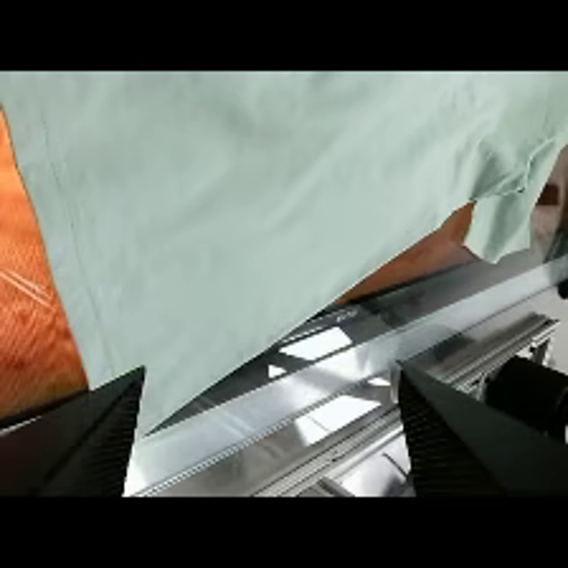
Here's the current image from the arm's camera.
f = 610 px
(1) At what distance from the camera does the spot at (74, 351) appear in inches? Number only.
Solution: 11.2
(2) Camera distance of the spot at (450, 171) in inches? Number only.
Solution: 18.7
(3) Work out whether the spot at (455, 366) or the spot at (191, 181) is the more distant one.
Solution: spot at (455, 366)
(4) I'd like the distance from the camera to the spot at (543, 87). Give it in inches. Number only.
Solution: 21.0
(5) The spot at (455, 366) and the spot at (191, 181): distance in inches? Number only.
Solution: 17.1
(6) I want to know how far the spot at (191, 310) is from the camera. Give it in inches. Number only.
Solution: 13.0
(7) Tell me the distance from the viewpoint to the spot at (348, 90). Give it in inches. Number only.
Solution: 13.9
